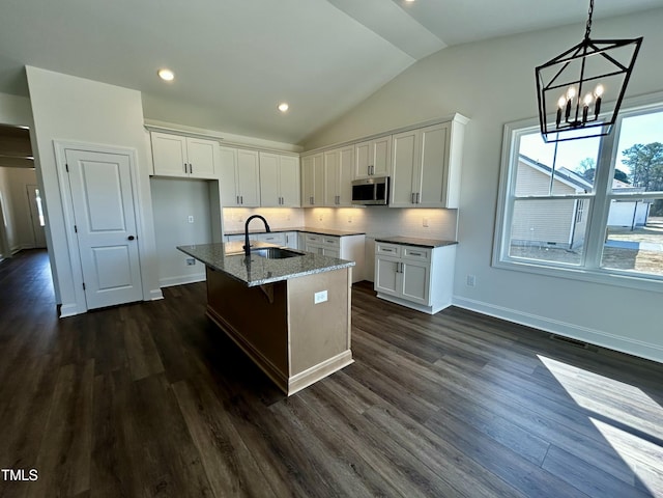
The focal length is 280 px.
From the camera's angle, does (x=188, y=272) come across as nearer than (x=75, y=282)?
No

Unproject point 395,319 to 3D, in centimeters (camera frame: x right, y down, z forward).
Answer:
(78, 86, 340)

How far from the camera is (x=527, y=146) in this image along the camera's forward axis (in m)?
3.13

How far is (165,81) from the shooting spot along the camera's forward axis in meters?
3.46

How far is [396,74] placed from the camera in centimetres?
411

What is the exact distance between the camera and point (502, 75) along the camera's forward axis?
10.3ft

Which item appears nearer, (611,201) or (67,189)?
(611,201)

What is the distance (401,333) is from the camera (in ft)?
9.93

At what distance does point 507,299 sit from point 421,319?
1065mm

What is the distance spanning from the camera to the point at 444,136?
3.41 m

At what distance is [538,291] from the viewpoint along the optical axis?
10.2 feet

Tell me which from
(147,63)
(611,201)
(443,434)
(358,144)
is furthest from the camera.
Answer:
(358,144)

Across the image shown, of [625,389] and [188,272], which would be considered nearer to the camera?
[625,389]

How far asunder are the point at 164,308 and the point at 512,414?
3940 millimetres

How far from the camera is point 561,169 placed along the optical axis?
296cm

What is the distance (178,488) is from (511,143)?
162 inches

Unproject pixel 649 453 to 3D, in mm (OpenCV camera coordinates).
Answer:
(1800, 1160, 1565)

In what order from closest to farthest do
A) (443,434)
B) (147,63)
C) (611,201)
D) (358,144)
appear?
(443,434) < (611,201) < (147,63) < (358,144)

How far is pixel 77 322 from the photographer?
329 cm

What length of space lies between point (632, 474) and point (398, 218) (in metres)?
3.45

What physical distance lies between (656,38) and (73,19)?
16.8ft

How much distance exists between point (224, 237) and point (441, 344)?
3680 mm

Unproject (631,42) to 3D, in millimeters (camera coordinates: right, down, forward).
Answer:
(1275, -878, 1174)
